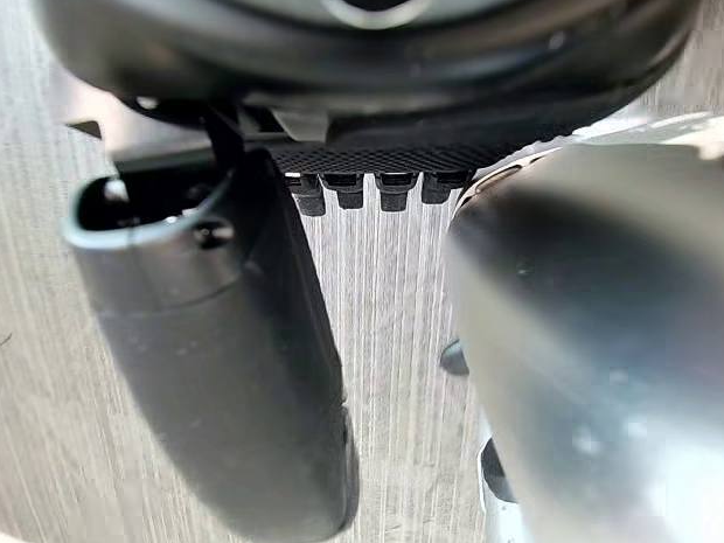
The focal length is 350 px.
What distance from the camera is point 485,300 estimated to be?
0.084 meters

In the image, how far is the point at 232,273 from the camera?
0.153 ft

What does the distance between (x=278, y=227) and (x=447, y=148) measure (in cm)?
3.6

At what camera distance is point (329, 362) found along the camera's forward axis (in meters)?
0.069

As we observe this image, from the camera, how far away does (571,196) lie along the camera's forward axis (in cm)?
10.5

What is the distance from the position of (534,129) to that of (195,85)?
0.051 m

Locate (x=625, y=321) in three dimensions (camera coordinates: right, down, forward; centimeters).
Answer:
(5.3, 1.0, 6.9)

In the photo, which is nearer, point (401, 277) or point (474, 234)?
point (474, 234)

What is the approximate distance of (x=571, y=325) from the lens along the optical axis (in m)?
0.072

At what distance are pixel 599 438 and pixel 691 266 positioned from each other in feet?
0.153

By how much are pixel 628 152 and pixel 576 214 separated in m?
0.020

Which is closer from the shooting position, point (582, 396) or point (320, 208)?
point (582, 396)

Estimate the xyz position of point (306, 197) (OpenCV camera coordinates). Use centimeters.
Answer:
(-1.8, -2.5, 12.0)

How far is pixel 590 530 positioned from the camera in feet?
0.190

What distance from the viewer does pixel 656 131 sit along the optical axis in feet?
0.312

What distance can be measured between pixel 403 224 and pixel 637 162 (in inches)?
21.44

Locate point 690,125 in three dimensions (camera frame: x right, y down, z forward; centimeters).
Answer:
(9.3, -4.1, 9.6)

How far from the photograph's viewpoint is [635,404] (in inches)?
2.36

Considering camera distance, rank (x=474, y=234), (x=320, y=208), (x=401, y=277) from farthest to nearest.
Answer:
(x=401, y=277) → (x=320, y=208) → (x=474, y=234)

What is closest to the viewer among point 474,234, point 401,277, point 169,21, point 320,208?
point 169,21

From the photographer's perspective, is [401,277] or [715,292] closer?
[715,292]

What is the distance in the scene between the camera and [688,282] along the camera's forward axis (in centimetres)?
7.4

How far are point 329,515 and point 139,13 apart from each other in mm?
92
